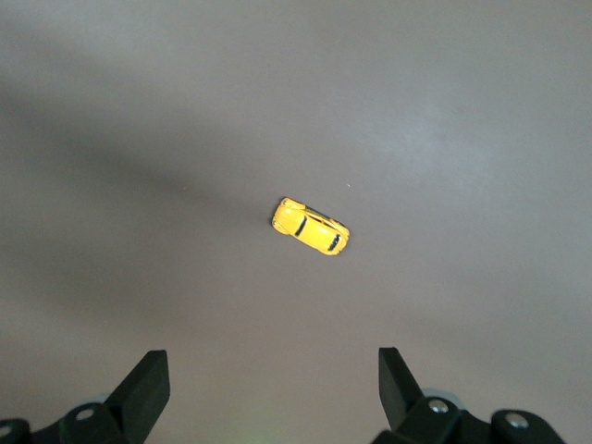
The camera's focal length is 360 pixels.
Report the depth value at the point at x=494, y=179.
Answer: 18.9 in.
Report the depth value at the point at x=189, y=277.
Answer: 20.4 in.
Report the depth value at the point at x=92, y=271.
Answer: 20.3 in.
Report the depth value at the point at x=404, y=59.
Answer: 17.4 in.
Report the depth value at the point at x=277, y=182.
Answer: 19.0 in.
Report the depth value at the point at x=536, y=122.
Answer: 18.1 in.
